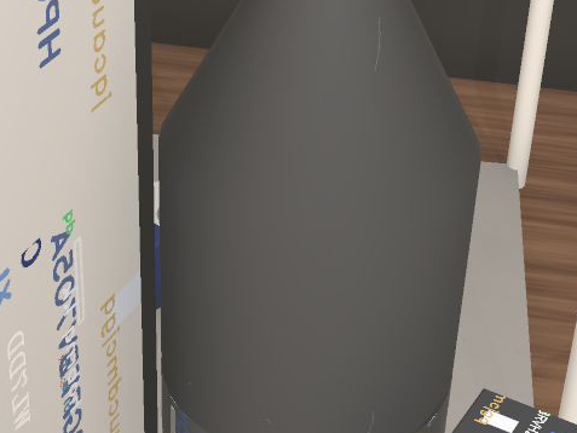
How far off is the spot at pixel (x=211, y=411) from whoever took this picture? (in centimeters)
41.1
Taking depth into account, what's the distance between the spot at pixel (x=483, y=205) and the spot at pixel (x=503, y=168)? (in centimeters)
4.0
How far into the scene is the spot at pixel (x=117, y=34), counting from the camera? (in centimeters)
35.0
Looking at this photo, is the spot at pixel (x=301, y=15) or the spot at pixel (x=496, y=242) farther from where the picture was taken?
spot at pixel (x=496, y=242)
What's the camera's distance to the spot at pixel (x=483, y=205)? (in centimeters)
77.4
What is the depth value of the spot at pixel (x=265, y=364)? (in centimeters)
39.1
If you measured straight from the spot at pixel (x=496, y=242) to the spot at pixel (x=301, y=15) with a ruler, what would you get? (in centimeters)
40.5
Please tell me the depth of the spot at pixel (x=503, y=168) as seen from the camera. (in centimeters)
80.4
